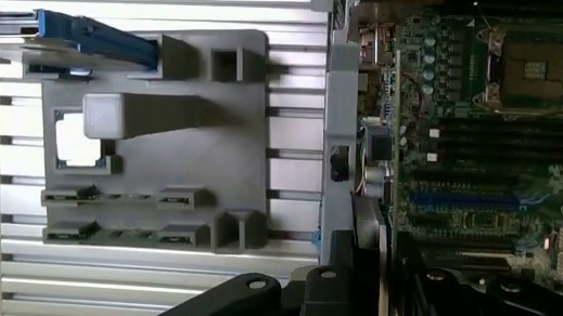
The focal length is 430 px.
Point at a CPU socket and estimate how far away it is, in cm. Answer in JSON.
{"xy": [534, 67], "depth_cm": 36.4}
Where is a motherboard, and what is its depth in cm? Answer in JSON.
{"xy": [539, 129], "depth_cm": 36.6}
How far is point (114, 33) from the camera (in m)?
0.306
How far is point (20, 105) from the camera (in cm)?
41.8
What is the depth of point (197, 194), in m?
0.391
